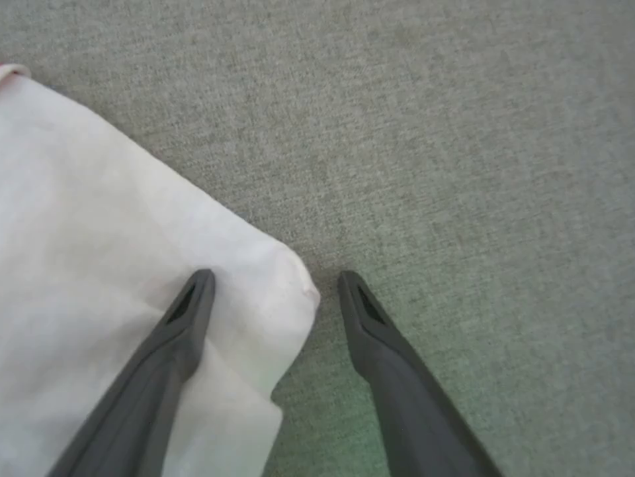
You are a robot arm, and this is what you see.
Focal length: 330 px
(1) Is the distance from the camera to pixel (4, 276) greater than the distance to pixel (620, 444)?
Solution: no
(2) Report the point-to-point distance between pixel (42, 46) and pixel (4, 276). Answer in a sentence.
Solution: The straight-line distance between pixel (42, 46) and pixel (4, 276) is 8.4 cm.
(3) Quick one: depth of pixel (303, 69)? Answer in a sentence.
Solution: The z-distance from the camera to pixel (303, 69) is 11.5 cm.
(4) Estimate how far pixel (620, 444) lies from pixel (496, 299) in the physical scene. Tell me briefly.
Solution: Straight-line distance, pixel (496, 299) to pixel (620, 444): 6.7 cm.
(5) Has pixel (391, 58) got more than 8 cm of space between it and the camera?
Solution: yes
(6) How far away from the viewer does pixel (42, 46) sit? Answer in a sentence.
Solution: The depth of pixel (42, 46) is 10.2 cm.
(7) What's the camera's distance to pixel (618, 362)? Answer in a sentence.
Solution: From where the picture was taken, pixel (618, 362) is about 11.9 cm away.
